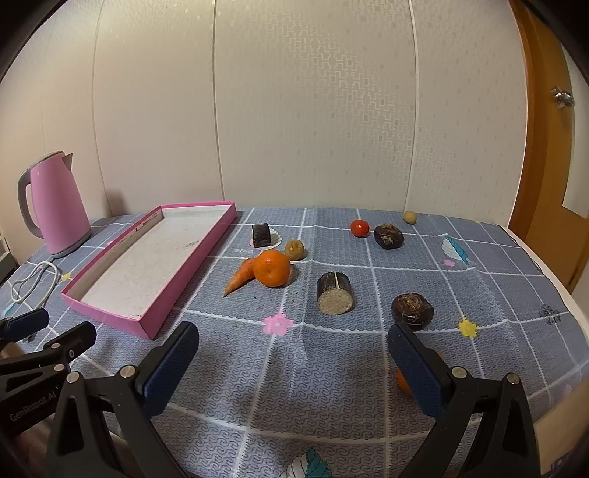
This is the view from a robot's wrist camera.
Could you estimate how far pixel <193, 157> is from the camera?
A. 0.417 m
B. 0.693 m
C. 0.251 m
A.
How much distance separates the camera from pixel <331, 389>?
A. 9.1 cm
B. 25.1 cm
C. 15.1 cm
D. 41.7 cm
C.
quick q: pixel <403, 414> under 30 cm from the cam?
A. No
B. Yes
B.
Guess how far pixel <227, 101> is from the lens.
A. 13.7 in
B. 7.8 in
A.
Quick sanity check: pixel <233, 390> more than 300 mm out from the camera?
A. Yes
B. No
B.
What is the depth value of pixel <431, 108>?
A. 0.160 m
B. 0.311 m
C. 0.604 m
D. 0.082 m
B.
